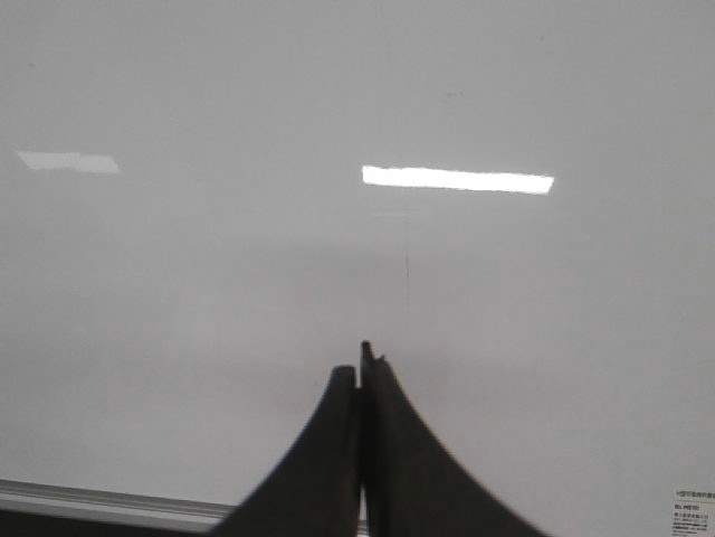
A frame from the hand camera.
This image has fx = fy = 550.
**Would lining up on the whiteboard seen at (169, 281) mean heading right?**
No

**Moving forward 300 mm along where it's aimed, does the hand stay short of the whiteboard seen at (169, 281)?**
No

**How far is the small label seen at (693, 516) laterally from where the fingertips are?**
189 mm right

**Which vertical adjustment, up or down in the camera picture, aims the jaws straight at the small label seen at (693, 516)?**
Down

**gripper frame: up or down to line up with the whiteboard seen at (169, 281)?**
Down

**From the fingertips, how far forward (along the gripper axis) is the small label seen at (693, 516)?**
146 mm

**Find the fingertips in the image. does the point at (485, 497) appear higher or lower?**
Lower

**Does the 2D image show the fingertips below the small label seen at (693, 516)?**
No

